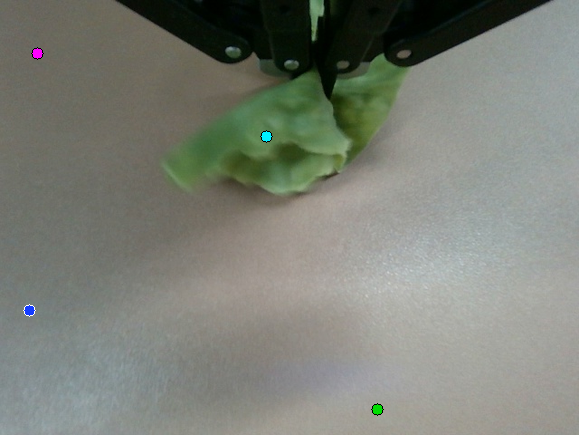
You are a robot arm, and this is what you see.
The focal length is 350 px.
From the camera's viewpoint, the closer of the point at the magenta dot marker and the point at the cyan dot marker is the point at the cyan dot marker.
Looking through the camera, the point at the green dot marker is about one hundred twenty-seven millimetres away.
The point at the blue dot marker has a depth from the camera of one hundred thirty-four millimetres.
